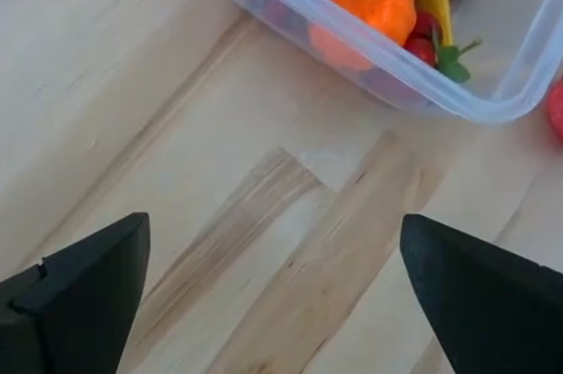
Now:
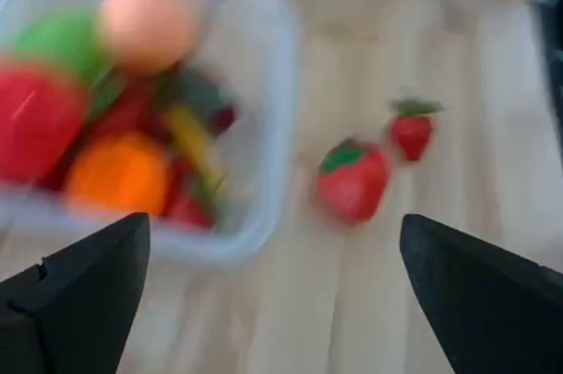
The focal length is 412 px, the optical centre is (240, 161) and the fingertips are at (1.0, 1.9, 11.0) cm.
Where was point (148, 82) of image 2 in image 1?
out of view
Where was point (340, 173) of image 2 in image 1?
out of view
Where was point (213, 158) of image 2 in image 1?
[449, 24]
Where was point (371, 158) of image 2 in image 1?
out of view
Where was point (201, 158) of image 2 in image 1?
[445, 19]
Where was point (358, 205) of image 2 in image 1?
out of view
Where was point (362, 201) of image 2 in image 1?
out of view
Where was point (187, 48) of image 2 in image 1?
out of view
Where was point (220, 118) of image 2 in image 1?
out of view
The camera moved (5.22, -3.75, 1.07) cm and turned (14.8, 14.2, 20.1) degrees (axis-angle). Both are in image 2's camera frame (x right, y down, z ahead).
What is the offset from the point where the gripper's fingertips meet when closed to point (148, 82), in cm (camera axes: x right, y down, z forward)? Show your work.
In image 1: out of view, so can't triangulate
Depth by eye ≈ 24.3 cm
Right of the camera = (x − centre x) × depth / focal length = (148 − 240) × 24.3 / 412 = -5.4 cm
Down from the camera = (y − centre y) × depth / focal length = (82 − 161) × 24.3 / 412 = -4.7 cm
From the fingertips = (right, down, depth) − fingertips = (-5.4, -4.7, 24.3) − (1.0, 1.9, 11.0) = (-6.4, -6.6, 13.3) cm
Would the fingertips close on that exact spot? no
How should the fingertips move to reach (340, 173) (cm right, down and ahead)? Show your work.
In image 1: out of view, so can't triangulate
Depth by eye ≈ 25.3 cm
Right of the camera = (x − centre x) × depth / focal length = (340 − 240) × 25.3 / 412 = 6.1 cm
Down from the camera = (y − centre y) × depth / focal length = (173 − 161) × 25.3 / 412 = 0.7 cm
From the fingertips = (right, down, depth) − fingertips = (6.1, 0.7, 25.3) − (1.0, 1.9, 11.0) = (5.1, -1.2, 14.3) cm
Would the fingertips close on that exact spot? no
